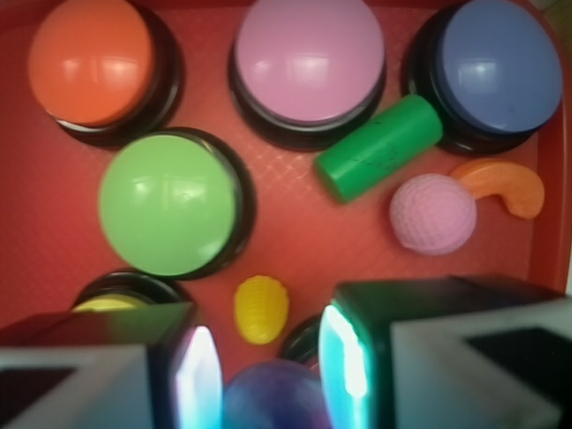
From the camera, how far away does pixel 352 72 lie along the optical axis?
0.145 meters

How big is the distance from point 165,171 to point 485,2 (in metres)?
0.175

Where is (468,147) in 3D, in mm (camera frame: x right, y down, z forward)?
(98, -36, 166)

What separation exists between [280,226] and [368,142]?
0.069 meters

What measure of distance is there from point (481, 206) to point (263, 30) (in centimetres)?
15.6

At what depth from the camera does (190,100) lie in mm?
181

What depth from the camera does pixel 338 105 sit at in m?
0.147

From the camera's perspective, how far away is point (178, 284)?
0.186 m

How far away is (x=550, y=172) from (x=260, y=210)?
17.1 cm

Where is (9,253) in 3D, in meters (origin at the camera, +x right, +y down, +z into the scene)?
(-0.190, 0.027, 0.191)

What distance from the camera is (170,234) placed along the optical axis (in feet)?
0.494

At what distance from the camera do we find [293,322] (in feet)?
0.620

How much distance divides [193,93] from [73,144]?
84 millimetres

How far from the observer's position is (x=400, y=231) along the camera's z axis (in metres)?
0.160

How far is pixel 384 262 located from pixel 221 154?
11.3cm

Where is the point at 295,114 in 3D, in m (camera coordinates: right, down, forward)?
(0.005, -0.047, 0.148)

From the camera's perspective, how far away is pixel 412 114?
0.151 metres

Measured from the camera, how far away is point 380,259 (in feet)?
0.609
